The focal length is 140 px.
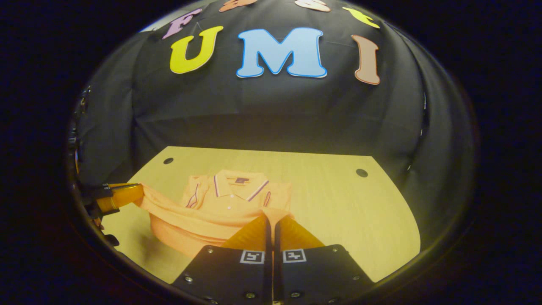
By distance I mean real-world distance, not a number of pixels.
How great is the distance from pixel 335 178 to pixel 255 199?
0.273 m

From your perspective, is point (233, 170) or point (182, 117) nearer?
point (233, 170)

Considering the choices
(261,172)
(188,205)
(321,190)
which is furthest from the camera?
(261,172)

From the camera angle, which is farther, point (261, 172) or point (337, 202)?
point (261, 172)

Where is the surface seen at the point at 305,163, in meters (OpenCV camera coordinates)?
(0.128, 0.031, 0.500)

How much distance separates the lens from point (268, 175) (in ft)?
1.448

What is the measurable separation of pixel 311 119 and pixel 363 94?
0.269 meters

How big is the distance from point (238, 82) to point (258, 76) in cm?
8.3

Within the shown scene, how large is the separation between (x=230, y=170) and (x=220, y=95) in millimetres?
343

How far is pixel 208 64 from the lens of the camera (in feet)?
1.315

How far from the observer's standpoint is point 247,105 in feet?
1.592

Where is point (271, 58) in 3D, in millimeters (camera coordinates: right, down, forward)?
(-2, -416, 381)

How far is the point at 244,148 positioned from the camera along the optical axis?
0.587 metres

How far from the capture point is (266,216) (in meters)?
0.136

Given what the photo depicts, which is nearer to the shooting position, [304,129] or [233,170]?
[233,170]

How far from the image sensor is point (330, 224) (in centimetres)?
26.7

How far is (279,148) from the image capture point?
57.3cm

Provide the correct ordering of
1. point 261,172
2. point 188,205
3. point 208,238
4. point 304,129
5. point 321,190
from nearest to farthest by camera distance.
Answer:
1. point 208,238
2. point 188,205
3. point 321,190
4. point 261,172
5. point 304,129

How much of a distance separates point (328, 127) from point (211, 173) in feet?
1.607

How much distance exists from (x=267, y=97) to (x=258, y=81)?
0.083 meters

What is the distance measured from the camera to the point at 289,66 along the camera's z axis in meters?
0.391

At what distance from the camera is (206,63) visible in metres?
0.399

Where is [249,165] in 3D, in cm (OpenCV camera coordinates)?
(-8.0, 4.1, 48.7)
